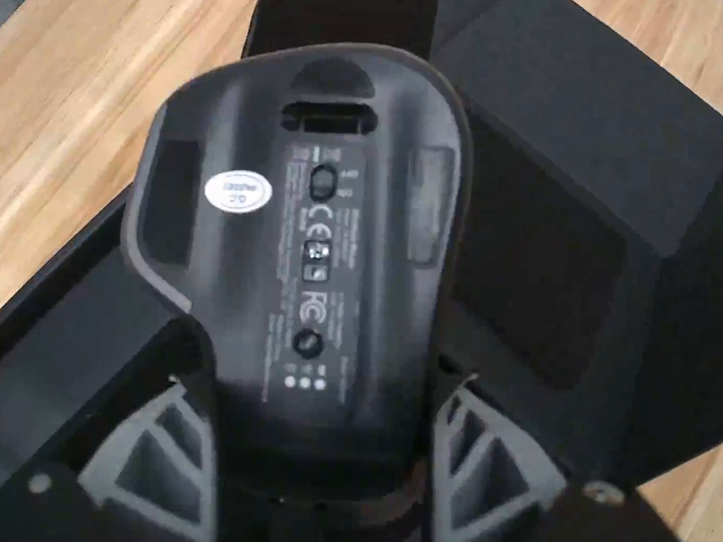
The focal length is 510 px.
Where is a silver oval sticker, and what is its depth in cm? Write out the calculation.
Pixel: (235, 190)
Endpoints: (204, 191), (272, 191)
Apparent size = 272 - 204 = 68 px
Actual size ~ 1.5 cm
Distance from the camera = focal length * actual size / apparent size = 510 * 1.5 / 68 = 11.2 cm
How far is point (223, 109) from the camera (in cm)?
11.8
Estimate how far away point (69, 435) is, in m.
0.20
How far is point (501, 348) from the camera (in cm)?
20.0
